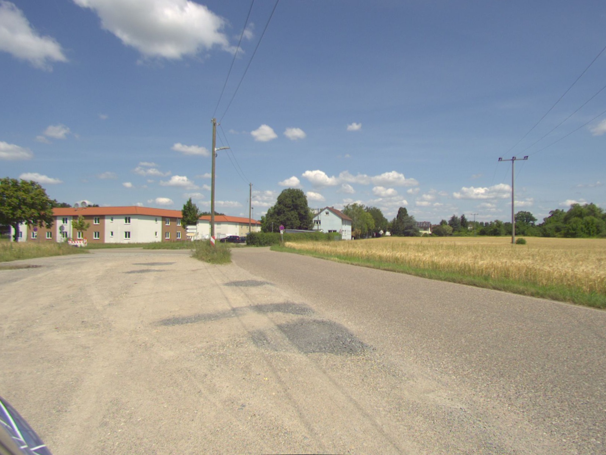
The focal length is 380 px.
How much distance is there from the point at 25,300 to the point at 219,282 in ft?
15.8

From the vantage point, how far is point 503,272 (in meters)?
10.9

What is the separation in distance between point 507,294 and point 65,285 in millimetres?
12374

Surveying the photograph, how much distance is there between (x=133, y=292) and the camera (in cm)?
1008

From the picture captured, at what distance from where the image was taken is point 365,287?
31.7 ft

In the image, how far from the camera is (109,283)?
12119 millimetres

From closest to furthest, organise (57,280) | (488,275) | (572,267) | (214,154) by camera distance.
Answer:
1. (572,267)
2. (488,275)
3. (57,280)
4. (214,154)

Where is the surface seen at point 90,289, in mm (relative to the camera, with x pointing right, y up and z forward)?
(-6046, -1701, 10825)

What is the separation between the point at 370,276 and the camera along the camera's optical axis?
11.9m

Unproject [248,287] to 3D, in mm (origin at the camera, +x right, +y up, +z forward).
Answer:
(-1458, -1576, 10183)

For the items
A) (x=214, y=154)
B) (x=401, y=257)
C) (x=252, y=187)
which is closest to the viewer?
(x=401, y=257)

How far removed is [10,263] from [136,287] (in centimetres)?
1760

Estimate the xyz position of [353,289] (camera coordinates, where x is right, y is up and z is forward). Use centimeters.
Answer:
(126, -151, 940)

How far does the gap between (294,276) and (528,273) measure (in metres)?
6.94

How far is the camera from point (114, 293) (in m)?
10.00

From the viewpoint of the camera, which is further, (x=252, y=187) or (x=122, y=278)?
(x=252, y=187)

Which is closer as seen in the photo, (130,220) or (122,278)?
(122,278)

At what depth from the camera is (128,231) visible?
7271cm

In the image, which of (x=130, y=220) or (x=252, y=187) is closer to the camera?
(x=252, y=187)

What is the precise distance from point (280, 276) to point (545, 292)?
7.65 meters

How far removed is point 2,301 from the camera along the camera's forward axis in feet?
29.5

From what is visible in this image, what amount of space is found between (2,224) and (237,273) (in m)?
57.0

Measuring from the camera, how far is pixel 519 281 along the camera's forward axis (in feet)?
29.7
